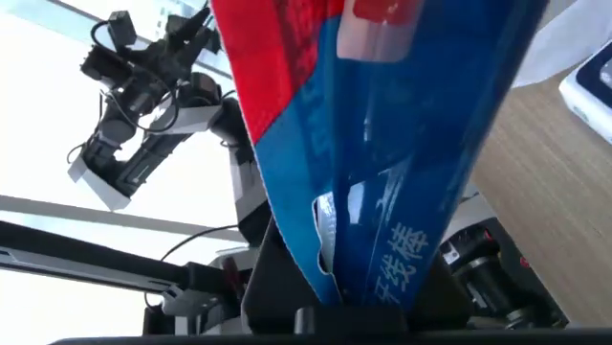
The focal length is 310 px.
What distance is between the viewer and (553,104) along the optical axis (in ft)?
1.098

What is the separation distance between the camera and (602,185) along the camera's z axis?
0.287 meters

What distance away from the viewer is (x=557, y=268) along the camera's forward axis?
11.66 inches

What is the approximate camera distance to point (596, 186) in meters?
0.291

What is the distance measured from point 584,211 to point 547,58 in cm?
15.9

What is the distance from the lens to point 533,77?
0.348 m

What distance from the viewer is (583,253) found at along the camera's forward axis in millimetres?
286

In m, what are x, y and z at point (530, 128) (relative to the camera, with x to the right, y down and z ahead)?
(0.253, -0.048, 0.347)

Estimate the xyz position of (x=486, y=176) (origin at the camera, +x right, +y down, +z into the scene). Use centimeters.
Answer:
(21.7, 0.6, 37.1)

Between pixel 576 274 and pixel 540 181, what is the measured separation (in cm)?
9.3

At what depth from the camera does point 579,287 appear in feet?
0.922

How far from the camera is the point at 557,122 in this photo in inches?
12.91

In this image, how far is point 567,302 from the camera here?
0.933ft

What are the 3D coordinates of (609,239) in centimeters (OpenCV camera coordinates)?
(27.0, 6.0, 27.5)

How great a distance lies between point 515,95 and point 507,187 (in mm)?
112
